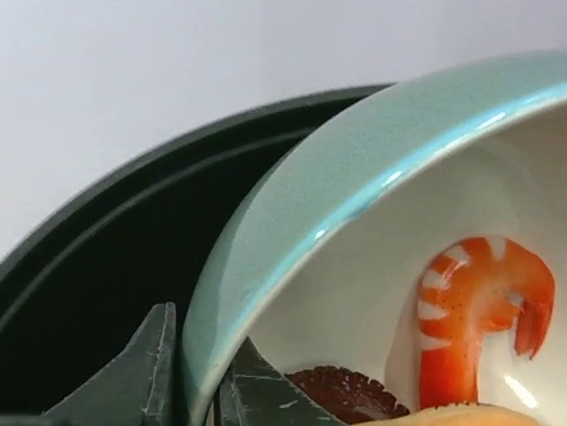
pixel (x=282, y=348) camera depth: 16.9 cm
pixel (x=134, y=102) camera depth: 35.8 cm
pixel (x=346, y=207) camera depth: 8.8 cm
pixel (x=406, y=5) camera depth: 40.0 cm
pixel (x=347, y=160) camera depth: 9.8 cm
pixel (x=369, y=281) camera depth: 18.2 cm
